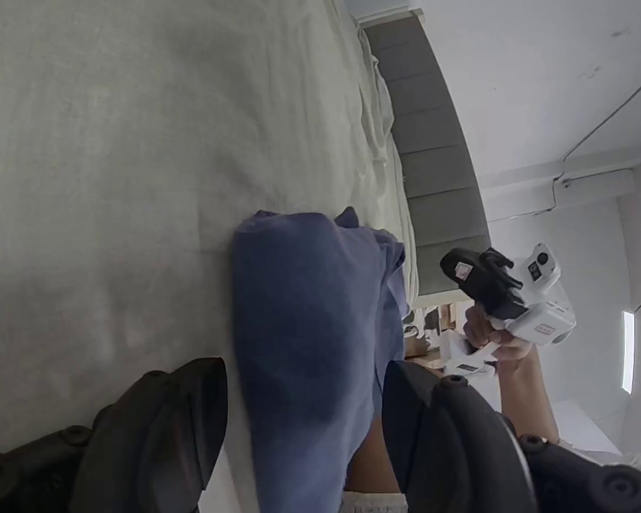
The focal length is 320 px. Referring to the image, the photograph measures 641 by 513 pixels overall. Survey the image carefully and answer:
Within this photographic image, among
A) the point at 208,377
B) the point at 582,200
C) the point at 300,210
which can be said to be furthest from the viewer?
the point at 582,200

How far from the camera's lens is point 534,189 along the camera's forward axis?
4.651 metres

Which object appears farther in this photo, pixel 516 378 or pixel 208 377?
pixel 516 378

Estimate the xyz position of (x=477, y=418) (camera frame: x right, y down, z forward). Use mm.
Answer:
(40, 42, 69)

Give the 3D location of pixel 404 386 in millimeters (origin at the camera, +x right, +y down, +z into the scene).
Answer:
(29, 45, 101)

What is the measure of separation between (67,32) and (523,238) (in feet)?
19.492

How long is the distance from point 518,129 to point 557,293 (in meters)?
3.194

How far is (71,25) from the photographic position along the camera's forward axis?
0.176ft

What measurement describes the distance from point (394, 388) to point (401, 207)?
0.867 metres

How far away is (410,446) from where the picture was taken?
8.9 centimetres

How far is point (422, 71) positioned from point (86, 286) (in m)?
1.271

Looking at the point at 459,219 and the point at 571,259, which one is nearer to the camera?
the point at 459,219

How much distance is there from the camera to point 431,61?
101.6 cm

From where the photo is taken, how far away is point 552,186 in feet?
14.865

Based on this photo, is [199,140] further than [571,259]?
No

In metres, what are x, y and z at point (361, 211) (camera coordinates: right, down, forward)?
(0.058, -0.063, 0.441)

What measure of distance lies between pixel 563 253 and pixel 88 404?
6095 mm

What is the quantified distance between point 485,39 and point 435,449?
1.964 metres

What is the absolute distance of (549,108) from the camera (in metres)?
2.181

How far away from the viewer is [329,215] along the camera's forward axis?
28.9cm

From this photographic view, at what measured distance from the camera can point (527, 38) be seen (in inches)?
50.02

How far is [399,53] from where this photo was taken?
1.047 metres

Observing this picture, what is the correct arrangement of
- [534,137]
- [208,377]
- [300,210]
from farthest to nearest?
[534,137] > [300,210] > [208,377]
